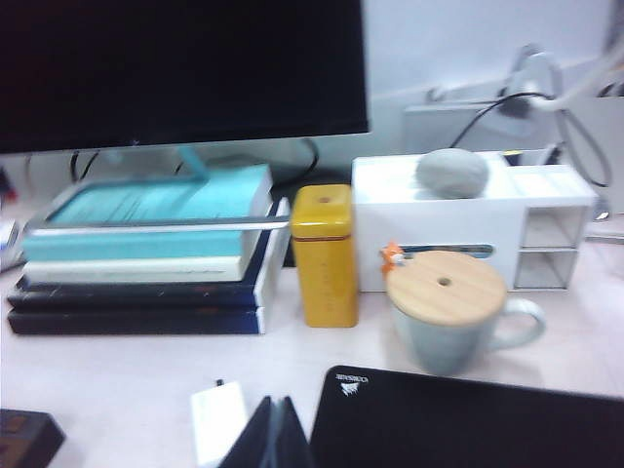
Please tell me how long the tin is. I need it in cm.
Maybe 15.3 cm.

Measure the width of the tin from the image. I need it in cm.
Something like 6.0 cm.

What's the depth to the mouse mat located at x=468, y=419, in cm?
Maybe 37.7 cm.

